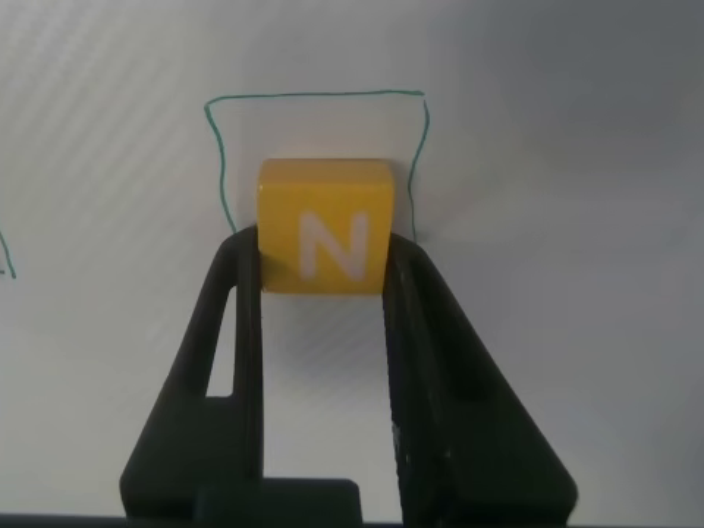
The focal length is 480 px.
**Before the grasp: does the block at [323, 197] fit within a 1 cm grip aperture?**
Nope

